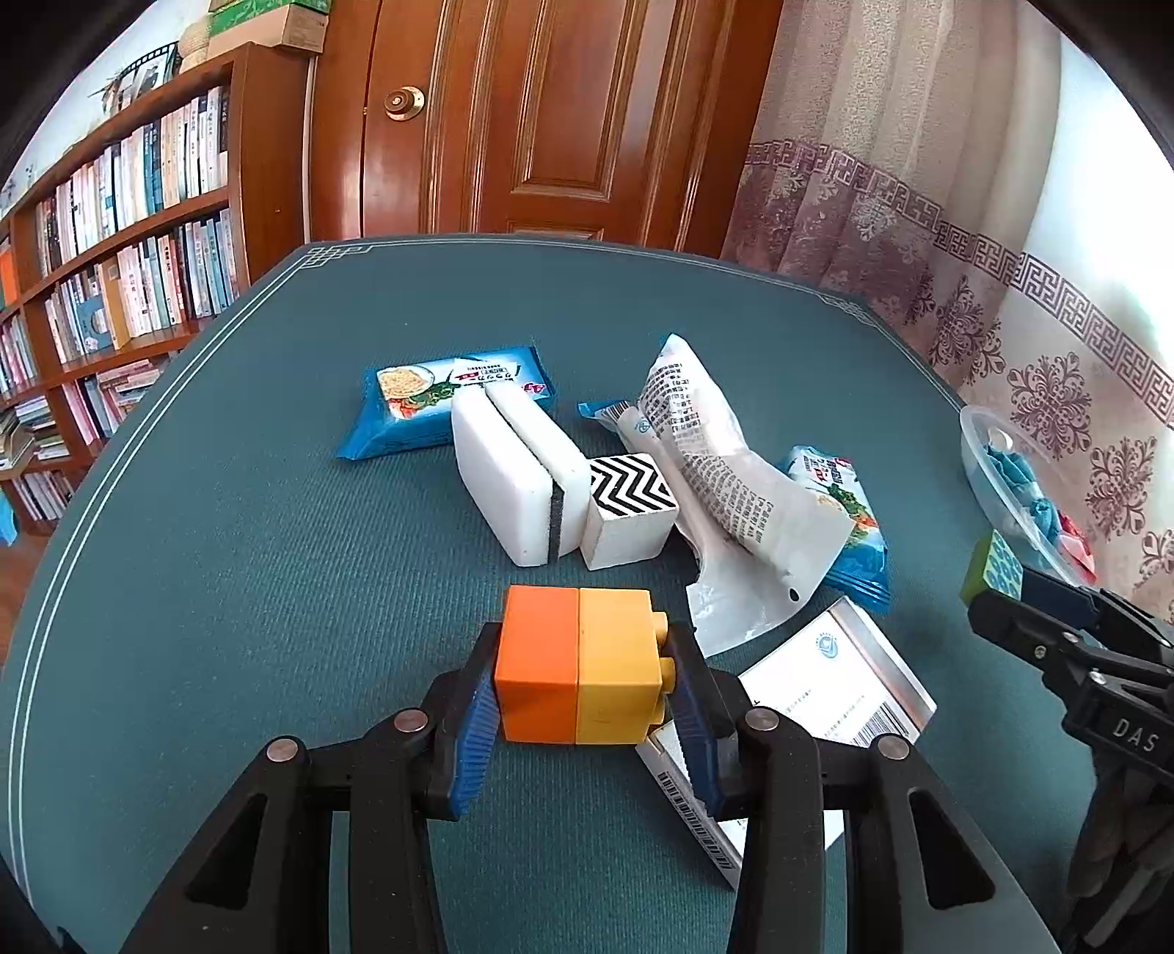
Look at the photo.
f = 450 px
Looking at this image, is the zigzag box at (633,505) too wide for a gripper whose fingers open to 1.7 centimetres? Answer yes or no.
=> Yes.
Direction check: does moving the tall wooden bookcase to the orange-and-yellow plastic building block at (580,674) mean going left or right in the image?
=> right
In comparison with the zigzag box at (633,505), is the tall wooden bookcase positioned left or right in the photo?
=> left
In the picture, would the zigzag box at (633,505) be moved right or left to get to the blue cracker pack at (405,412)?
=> left
